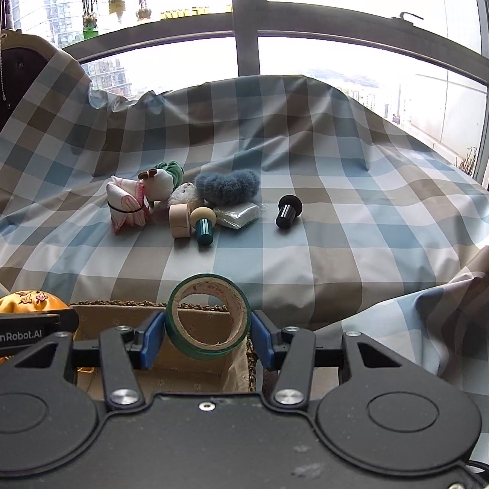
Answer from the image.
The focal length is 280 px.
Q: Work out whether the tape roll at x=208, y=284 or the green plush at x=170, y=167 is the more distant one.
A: green plush
